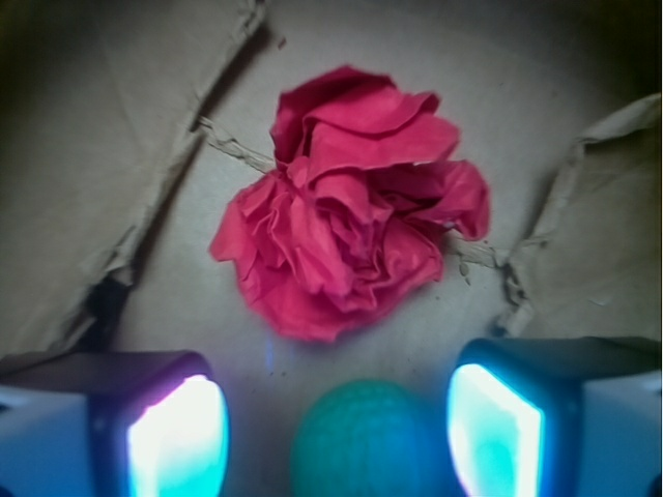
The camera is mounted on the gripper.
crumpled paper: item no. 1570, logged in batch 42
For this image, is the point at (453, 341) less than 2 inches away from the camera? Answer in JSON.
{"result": false}
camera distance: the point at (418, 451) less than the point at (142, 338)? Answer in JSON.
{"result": true}
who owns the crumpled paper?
can't tell from the photo
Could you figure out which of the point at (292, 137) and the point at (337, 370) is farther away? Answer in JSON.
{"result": "point at (337, 370)"}
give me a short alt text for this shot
A crumpled pinkish-red piece of paper lies on a cardboard surface in front of a gripper, with a green ball near the bottom edge.
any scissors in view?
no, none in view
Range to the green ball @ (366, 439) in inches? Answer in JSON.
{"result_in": 2.6}
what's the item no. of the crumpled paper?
1570
